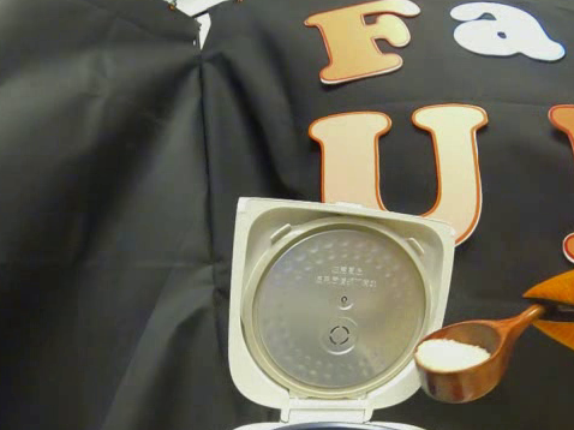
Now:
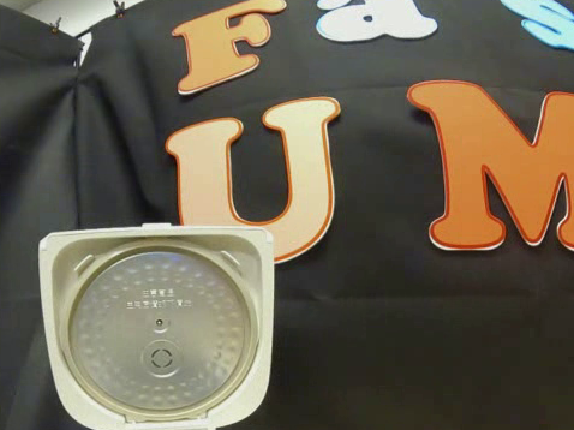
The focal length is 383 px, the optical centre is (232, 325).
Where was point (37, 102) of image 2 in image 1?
[166, 74]
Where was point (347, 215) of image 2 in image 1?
[491, 220]
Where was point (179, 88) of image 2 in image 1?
[321, 77]
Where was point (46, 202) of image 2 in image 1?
[176, 173]
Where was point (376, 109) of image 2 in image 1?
[517, 123]
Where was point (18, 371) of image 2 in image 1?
[136, 341]
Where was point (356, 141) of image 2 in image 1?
[500, 150]
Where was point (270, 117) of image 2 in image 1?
[420, 116]
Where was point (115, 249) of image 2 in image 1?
[312, 222]
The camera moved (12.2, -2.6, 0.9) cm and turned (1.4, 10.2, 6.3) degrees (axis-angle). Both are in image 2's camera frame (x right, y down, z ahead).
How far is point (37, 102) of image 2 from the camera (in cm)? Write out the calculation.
In image 1: (166, 74)
Lens distortion: too large to triangulate
Depth by eye ≈ 74.7 cm
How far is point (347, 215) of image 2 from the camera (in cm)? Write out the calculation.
In image 1: (491, 220)
Lens distortion: too large to triangulate
Depth by eye ≈ 55.5 cm
